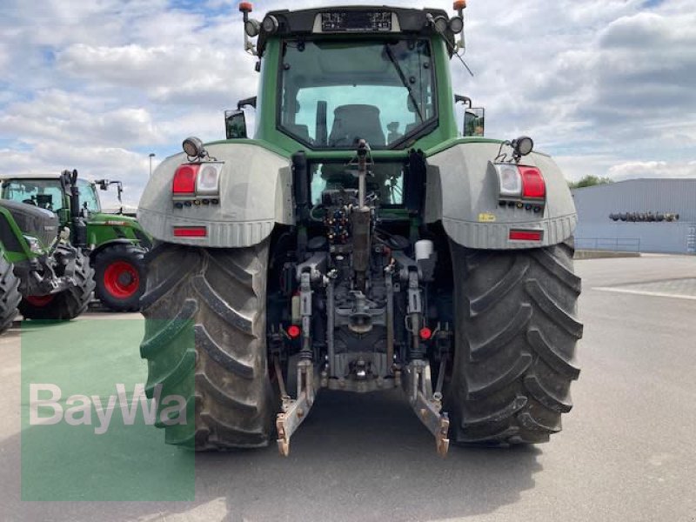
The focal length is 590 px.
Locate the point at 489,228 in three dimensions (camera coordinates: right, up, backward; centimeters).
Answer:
(71, 16, -298)

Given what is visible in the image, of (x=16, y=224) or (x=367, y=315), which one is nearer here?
(x=367, y=315)

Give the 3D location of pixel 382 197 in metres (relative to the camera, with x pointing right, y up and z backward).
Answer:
(0.23, 0.43, -4.01)

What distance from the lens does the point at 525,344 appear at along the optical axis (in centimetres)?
305

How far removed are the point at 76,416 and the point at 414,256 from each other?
9.20 feet

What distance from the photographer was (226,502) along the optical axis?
2.97 m

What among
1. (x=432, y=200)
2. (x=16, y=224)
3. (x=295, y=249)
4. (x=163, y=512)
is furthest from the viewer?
(x=16, y=224)

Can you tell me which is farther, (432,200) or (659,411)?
(659,411)

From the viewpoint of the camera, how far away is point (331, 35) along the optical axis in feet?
13.8

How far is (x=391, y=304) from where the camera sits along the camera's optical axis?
3.39 metres

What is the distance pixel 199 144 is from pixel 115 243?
8.99 meters

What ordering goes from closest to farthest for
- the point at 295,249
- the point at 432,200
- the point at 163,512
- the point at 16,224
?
the point at 163,512
the point at 432,200
the point at 295,249
the point at 16,224

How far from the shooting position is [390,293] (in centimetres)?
340

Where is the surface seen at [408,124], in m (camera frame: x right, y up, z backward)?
(0.43, 0.97, -4.24)

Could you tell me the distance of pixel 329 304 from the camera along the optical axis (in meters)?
3.40

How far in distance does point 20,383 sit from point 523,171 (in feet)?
16.3

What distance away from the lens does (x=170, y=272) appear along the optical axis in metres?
3.14

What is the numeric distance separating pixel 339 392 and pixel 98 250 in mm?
7962

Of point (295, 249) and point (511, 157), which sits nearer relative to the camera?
point (511, 157)

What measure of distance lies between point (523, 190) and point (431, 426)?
127 centimetres

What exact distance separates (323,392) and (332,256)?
5.34ft

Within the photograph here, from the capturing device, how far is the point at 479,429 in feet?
10.4

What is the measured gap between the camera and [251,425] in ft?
10.3
